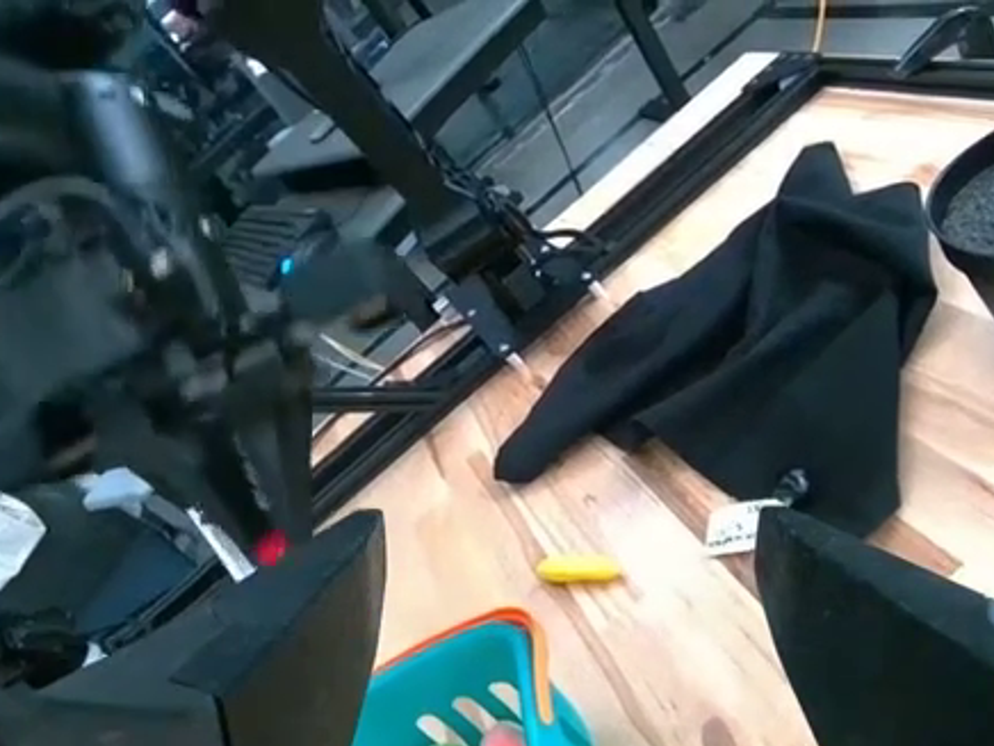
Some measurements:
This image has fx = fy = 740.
Prompt: Which horizontal direction, as seen in the wrist camera image, should the small white tag at (735, 521) be moved so it's aligned with the gripper?
Response: left

Prompt: In the displayed image, does the small white tag at (735, 521) lie down or up relative to the black cloth at (739, 366)?
Response: down

Prompt: Determine whether the gripper fingers lie to the left or right of the black cloth at (739, 366) in image coordinates.
Response: left

